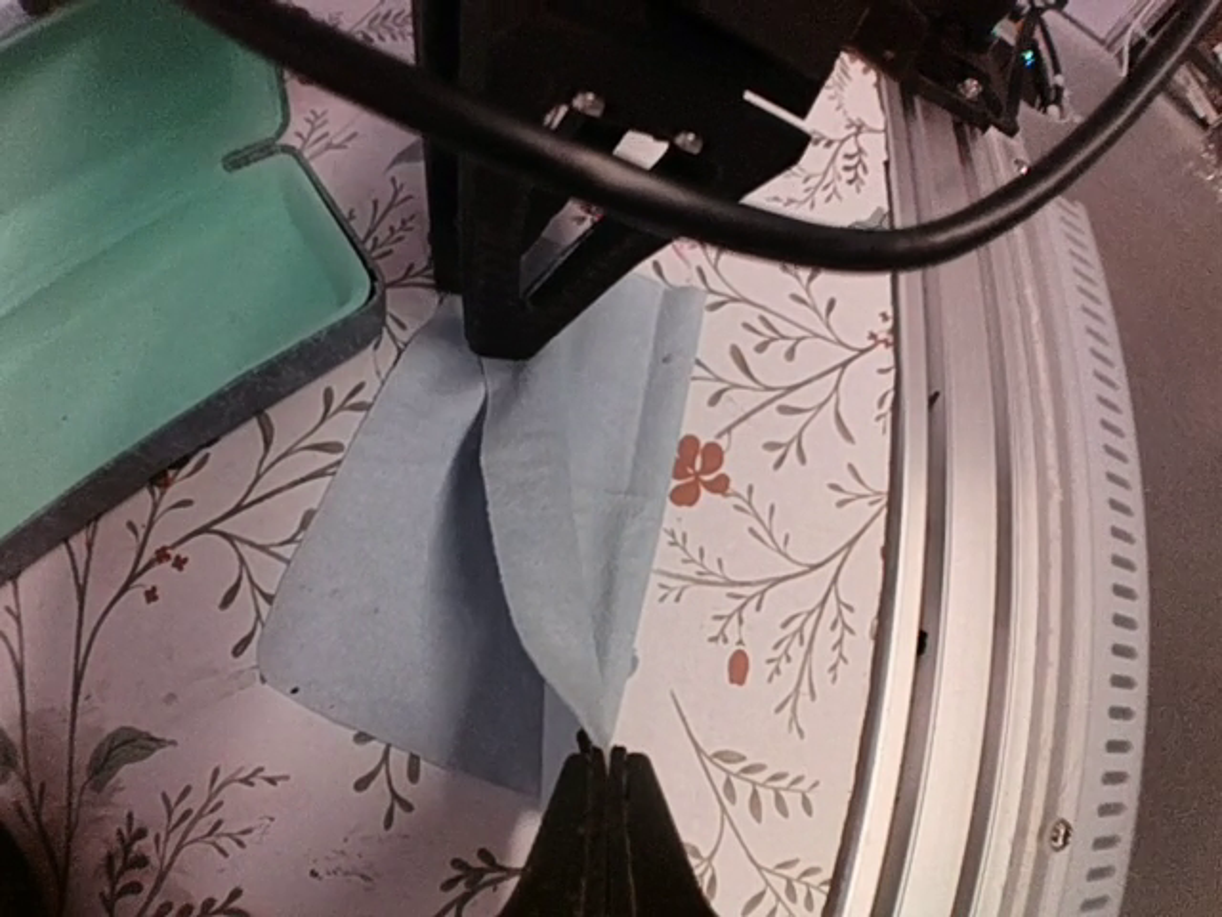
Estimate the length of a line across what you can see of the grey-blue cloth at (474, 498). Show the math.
Real size ≈ 7.4 cm
Endpoints: (346, 457), (651, 555)
Size in pixels = √((651 - 346)² + (555 - 457)²) = 320 px
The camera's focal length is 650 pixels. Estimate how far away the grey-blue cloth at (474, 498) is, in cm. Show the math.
Depth = focal length · real size / size in pixels = 650 · 7.4 / 320 = 15.0 cm
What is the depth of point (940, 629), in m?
0.160
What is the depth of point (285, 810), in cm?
11.3
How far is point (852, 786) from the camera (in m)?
0.140
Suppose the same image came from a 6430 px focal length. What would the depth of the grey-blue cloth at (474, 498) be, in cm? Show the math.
Depth = focal length · real size / size in pixels = 6430 · 7.4 / 320 = 148.7 cm
